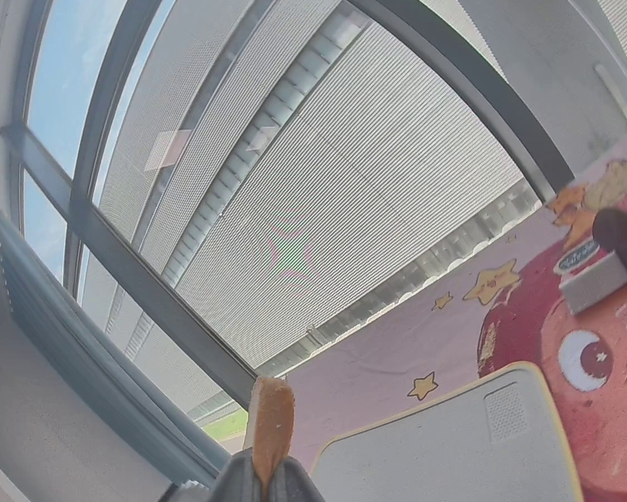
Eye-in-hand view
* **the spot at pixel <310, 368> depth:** 52.6 cm
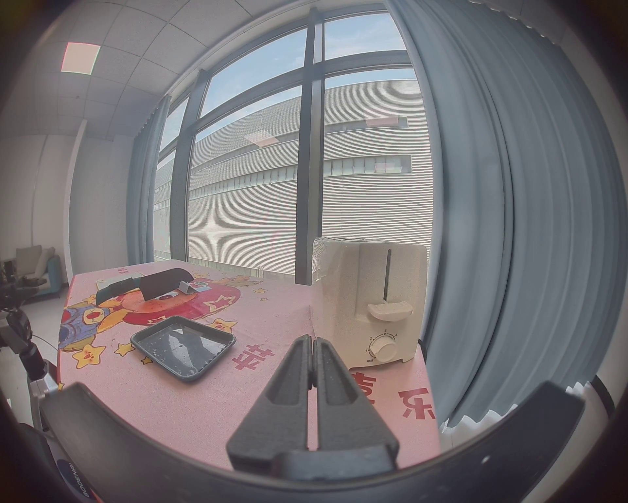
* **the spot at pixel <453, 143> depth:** 40.4 cm
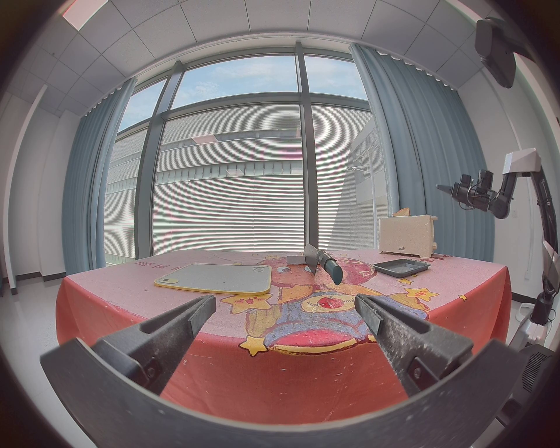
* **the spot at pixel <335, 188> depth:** 100.0 cm
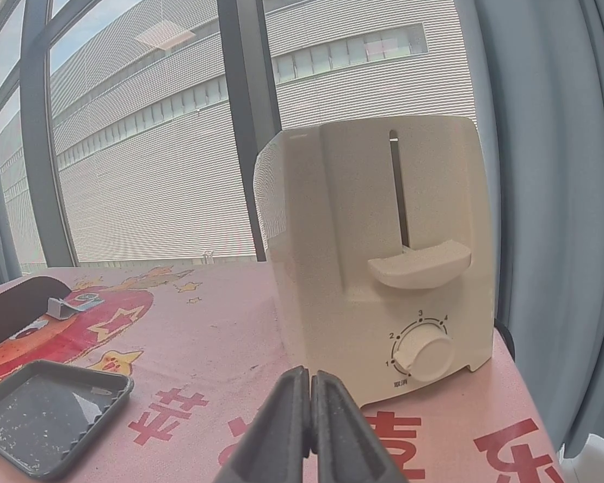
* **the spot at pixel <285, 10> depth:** 69.0 cm
